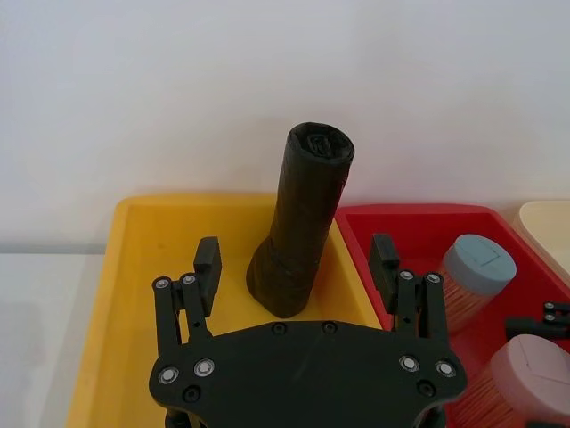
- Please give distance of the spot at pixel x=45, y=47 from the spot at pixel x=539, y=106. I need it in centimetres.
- 41.8 centimetres
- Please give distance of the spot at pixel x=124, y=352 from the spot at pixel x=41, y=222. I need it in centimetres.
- 17.7 centimetres
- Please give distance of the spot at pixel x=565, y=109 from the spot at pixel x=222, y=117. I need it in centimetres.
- 32.0 centimetres
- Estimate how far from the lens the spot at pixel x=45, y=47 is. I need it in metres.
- 0.251 metres
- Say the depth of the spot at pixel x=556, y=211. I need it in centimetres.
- 39.9 centimetres
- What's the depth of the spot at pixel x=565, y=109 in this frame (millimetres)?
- 326 millimetres
